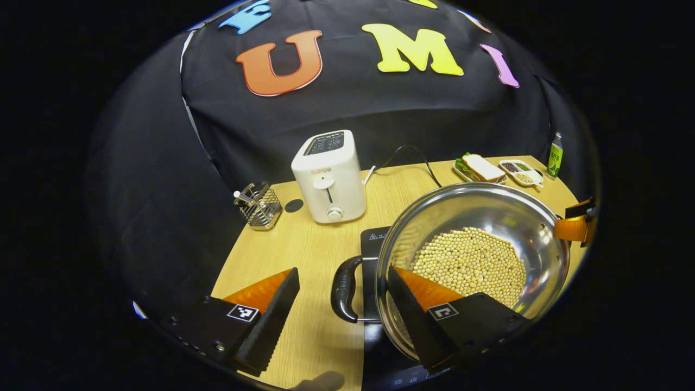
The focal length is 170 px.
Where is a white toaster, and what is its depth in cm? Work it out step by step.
Position in the image: (324, 162)
Opposite edges: (298, 185), (359, 171)
Size in pixels = √((359 − 298)² + (185 − 171)²) = 63 px
Physical size ≈ 11.1 cm
Depth = focal length × physical size / size in pixels = 170 × 11.1 / 63 = 30.0 cm
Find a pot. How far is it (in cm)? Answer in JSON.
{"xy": [491, 207], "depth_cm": 19.6}
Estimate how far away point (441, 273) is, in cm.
17.5
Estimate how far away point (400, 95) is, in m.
0.437
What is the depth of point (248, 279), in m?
0.264
